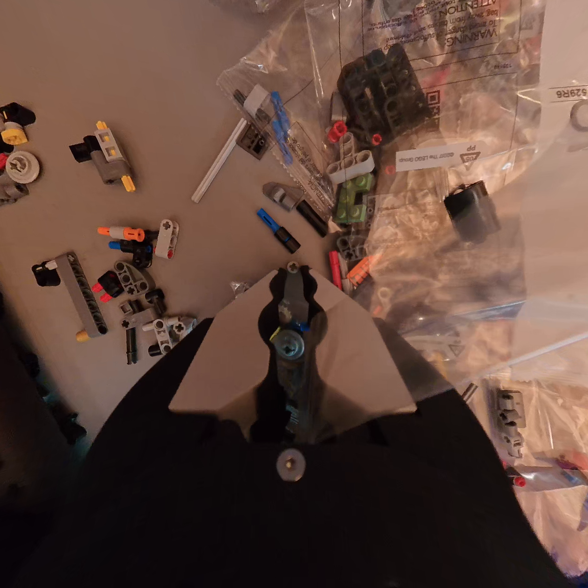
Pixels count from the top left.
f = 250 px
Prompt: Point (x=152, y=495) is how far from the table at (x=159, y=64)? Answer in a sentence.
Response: It's about 20.3 centimeters.

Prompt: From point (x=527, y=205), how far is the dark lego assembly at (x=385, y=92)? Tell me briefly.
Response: About 8.4 centimeters, straight-line.

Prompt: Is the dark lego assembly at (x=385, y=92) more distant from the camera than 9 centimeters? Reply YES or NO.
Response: YES

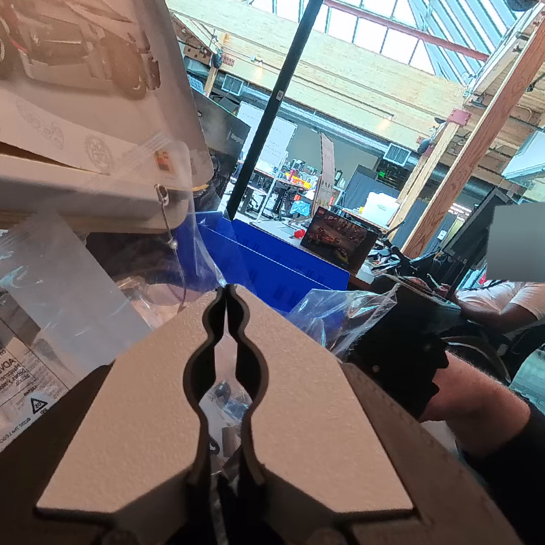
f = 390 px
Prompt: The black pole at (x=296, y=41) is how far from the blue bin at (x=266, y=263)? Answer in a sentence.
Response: It's about 129.0 centimeters.

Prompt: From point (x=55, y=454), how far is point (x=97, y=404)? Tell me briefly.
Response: About 1.4 centimeters, straight-line.

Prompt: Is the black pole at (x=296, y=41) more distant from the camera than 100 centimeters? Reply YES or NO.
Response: YES

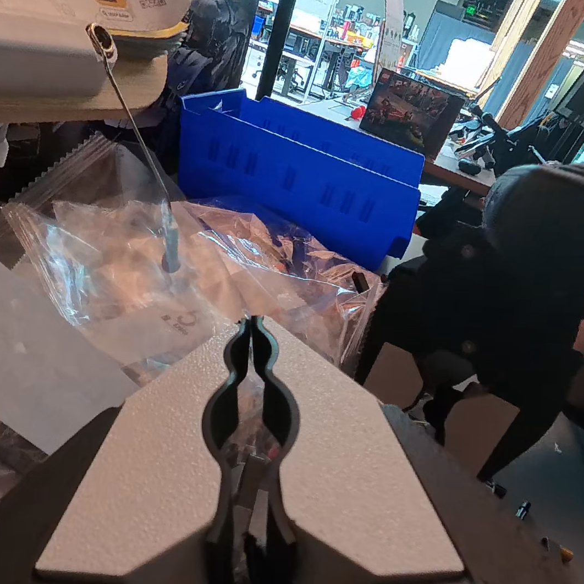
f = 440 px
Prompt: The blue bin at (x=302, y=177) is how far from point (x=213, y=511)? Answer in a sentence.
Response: It's about 47.9 centimeters.

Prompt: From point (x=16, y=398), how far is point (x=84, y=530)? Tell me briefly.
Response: About 8.2 centimeters, straight-line.

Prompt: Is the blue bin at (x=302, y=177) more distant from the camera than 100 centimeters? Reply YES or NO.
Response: NO

